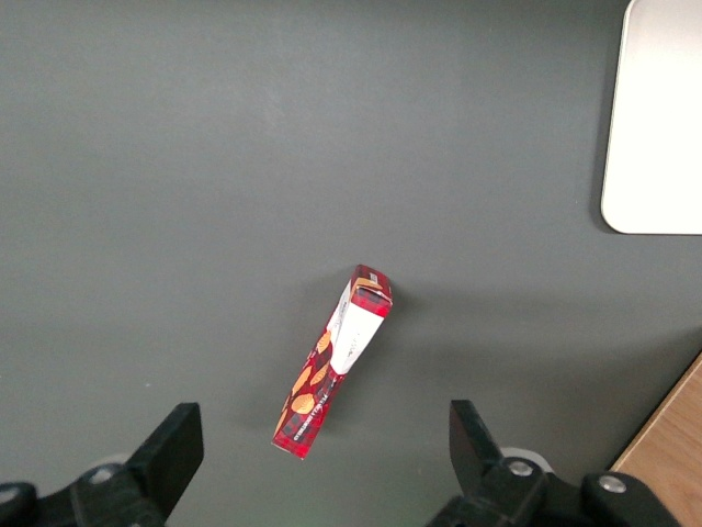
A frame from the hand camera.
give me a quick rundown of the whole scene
A slim red plaid box with a white panel and cookie pictures lies at an angle near the middle of a grey surface. A white, round-cornered flat object is partly in view at the top right, and a wood-grain piece pokes in at the lower right. Two black gripper fingers show along the bottom edge.

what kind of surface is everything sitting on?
It's a plain, smooth grey surface.

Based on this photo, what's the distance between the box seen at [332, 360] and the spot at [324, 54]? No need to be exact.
Approximately 346mm.

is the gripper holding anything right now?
No, it's empty.

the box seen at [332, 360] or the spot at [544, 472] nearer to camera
The spot at [544, 472].

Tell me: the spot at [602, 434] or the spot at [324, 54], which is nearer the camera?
The spot at [324, 54].

